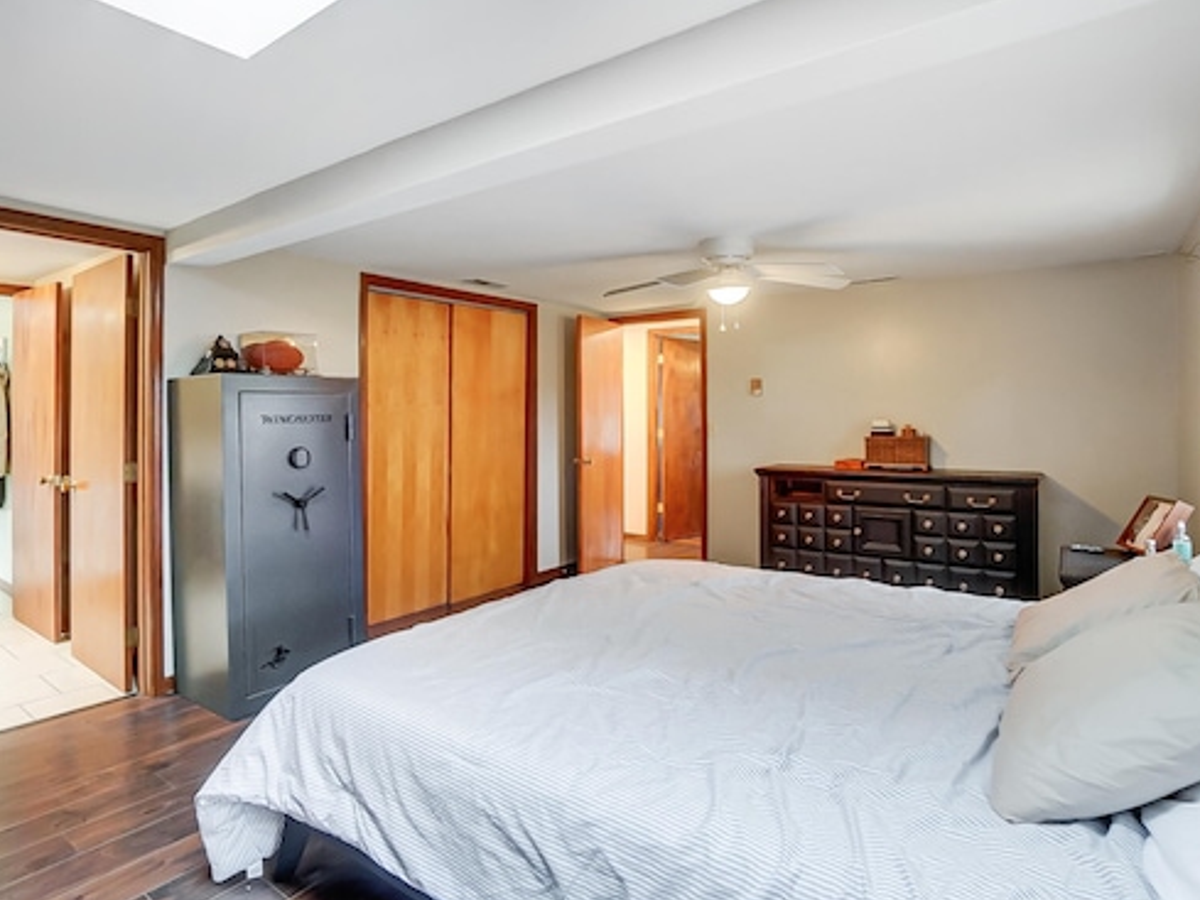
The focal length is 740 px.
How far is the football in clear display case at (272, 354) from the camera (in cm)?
354.1
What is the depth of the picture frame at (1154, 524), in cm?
328.9
